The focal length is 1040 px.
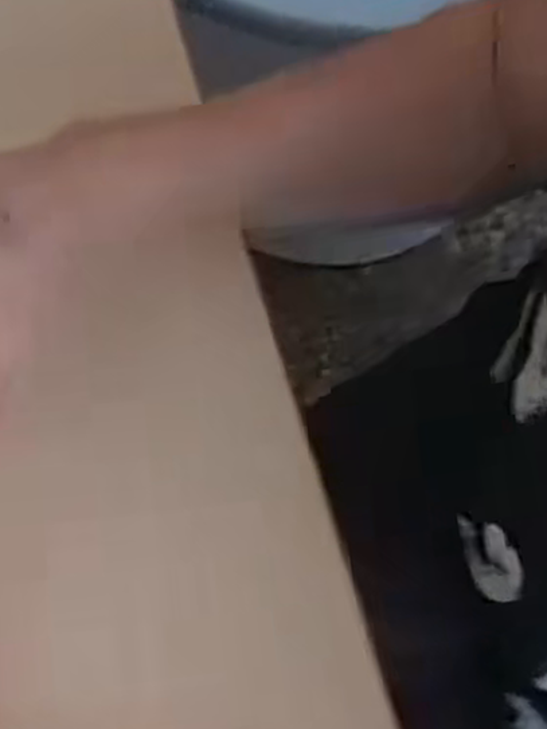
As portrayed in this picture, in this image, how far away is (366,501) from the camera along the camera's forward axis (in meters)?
0.581

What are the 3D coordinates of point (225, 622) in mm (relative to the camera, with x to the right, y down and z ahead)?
(-22, 118, 469)

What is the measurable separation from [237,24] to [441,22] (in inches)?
7.73

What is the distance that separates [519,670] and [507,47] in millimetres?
324

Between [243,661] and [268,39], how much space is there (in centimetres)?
37.2

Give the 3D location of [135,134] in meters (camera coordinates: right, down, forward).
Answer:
(-0.053, -0.087, 0.394)

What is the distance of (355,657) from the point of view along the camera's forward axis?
47.7 cm

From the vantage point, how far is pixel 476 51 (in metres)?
0.456

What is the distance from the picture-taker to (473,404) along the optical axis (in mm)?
578

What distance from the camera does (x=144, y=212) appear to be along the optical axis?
0.400 meters

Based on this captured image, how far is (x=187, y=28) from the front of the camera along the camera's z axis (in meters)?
0.625

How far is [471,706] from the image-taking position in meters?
0.560

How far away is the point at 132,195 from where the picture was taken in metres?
0.395

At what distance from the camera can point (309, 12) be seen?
0.621 metres

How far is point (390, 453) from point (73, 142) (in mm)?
275

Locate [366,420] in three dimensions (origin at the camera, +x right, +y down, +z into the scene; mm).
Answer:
(51, 32, 580)
